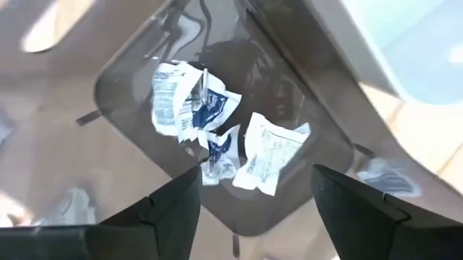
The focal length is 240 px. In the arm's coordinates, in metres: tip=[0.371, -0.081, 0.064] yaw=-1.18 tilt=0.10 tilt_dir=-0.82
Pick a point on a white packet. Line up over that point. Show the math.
White packet: pixel (273, 143)
Where the gripper would land: (243, 142)
Gap right in the picture ~ 0.017 m
Gap up in the picture ~ 0.000 m
Picture right, in the arm's axes = (cos(yaw), sin(yaw)) = (cos(-1.18), sin(-1.18)) = (0.381, -0.925)
Picture up, in the arm's axes = (-sin(yaw), cos(yaw)) = (0.925, 0.381)
Move = gap right * picture right + gap up * picture up = 0.017 * (0.381, -0.925) + 0.000 * (0.925, 0.381) = (0.006, -0.016) m
Target = tip + move = (0.371, -0.081) + (0.006, -0.016) = (0.377, -0.097) m
Distance to move = sqrt(0.006**2 + (-0.016)**2) = 0.017 m
Lined up already (within 0.02 m)? 0.017 < 0.02, so yes
